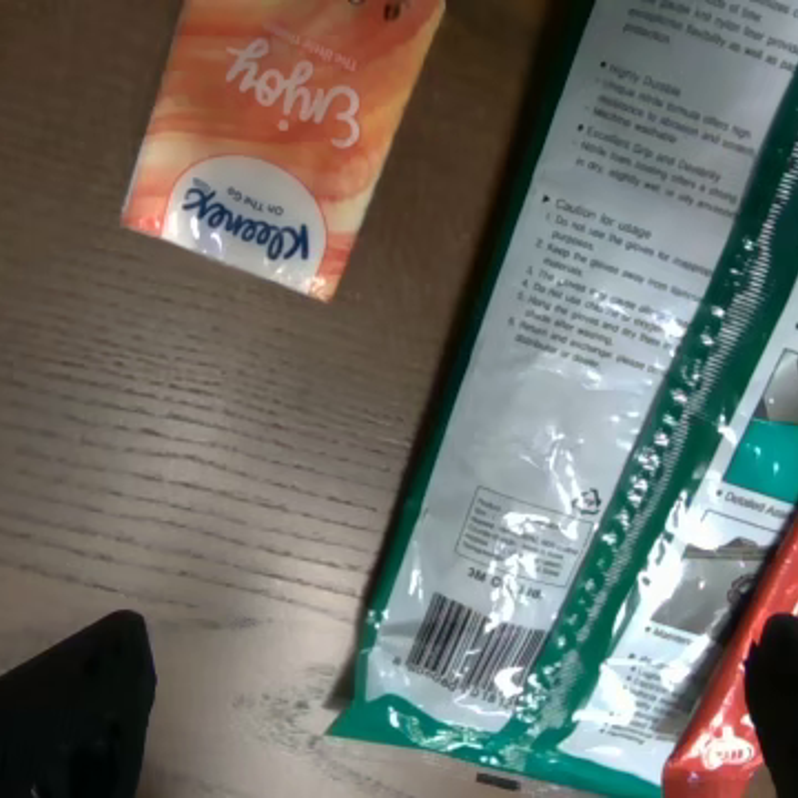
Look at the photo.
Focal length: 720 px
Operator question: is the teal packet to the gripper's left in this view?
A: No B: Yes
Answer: A
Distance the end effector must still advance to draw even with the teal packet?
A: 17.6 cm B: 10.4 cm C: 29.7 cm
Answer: B
